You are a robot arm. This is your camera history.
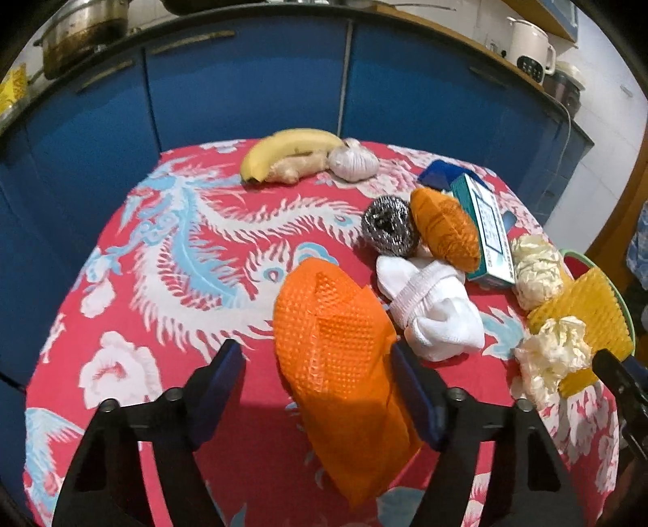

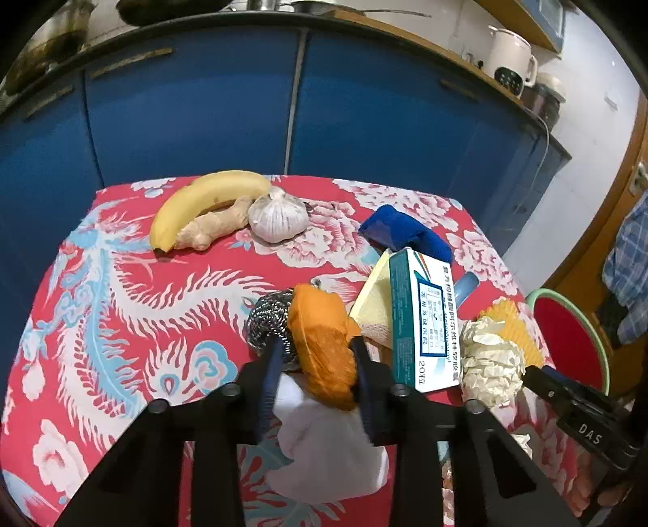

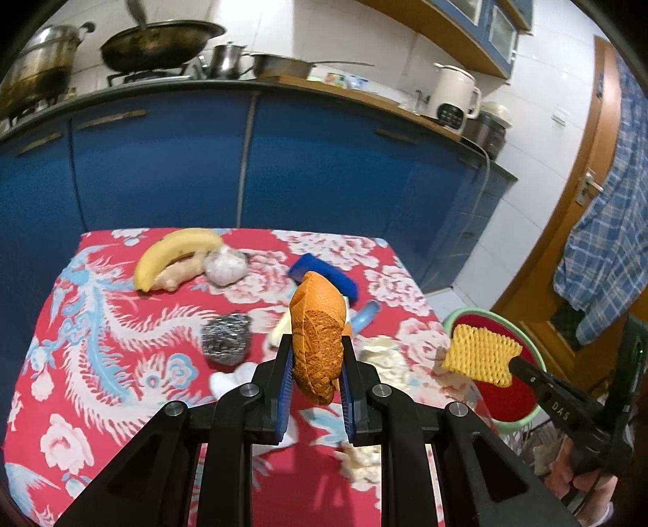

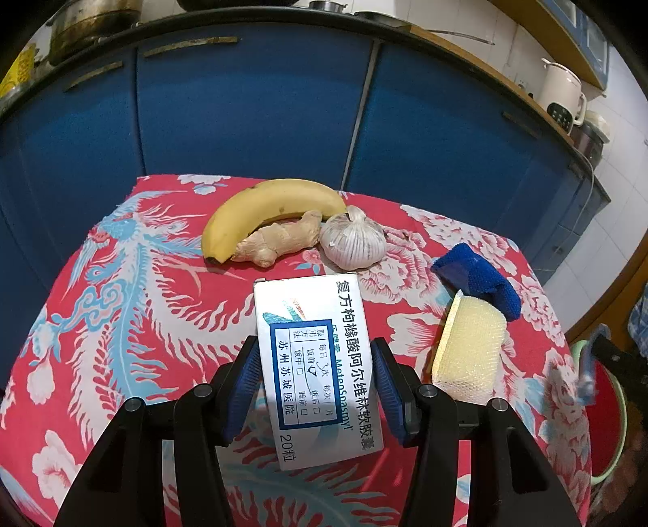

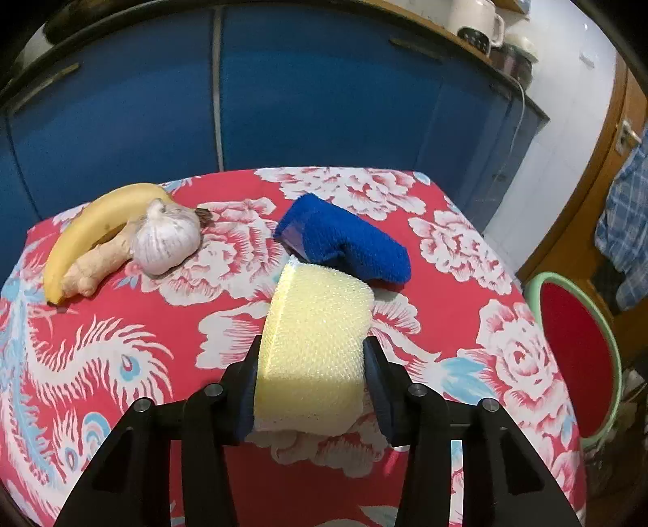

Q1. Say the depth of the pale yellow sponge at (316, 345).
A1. 4 inches.

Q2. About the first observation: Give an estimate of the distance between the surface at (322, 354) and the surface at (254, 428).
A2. 2 inches.

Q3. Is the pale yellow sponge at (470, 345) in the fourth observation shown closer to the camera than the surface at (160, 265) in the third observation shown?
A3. Yes.

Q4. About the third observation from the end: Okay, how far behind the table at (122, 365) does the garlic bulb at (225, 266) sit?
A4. 4 inches.

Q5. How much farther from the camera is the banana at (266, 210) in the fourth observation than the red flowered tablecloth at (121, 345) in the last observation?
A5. 4 inches.

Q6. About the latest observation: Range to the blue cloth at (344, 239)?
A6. 5 inches.

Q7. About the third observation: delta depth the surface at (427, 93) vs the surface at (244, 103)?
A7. 23 inches.

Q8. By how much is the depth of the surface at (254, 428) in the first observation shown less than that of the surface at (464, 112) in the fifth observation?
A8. 14 inches.

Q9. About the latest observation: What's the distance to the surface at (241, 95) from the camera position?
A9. 12 inches.

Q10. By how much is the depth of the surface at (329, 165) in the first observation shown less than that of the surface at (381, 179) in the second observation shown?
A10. 12 inches.

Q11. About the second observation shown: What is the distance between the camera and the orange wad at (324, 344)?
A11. 4 inches.

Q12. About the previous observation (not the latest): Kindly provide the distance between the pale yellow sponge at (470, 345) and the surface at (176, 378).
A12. 7 inches.

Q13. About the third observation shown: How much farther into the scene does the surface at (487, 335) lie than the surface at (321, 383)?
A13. 5 inches.

